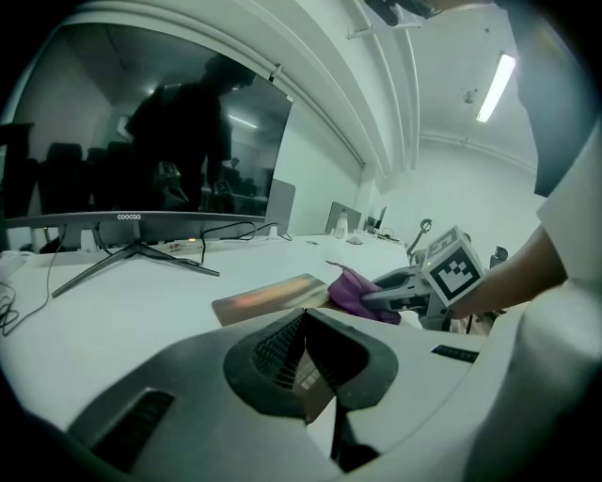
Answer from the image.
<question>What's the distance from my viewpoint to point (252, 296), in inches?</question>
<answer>9.0 inches from the camera.</answer>
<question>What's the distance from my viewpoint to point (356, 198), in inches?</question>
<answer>79.9 inches from the camera.</answer>
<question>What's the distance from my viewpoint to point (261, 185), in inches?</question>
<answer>13.4 inches from the camera.</answer>
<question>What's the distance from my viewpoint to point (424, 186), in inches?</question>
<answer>82.5 inches from the camera.</answer>
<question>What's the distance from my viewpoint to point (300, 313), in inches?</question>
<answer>3.8 inches from the camera.</answer>
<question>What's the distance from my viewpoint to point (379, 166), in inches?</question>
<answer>78.5 inches from the camera.</answer>
